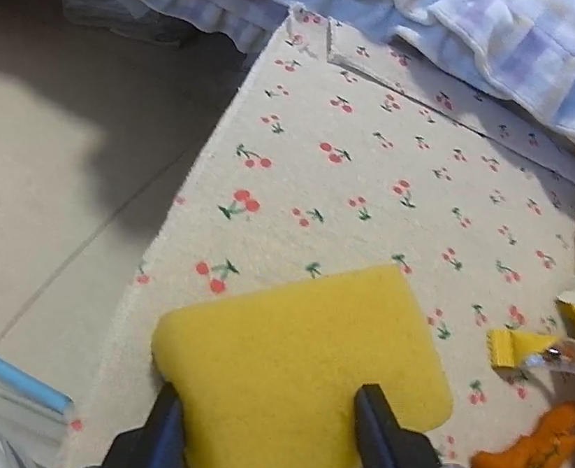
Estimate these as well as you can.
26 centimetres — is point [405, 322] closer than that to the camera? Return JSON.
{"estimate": true}
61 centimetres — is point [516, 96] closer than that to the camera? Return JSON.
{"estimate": true}
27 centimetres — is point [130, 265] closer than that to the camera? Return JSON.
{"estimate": false}
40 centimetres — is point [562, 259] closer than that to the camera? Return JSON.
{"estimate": true}
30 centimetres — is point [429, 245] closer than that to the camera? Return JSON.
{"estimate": true}
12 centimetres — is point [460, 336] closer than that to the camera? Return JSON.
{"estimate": false}
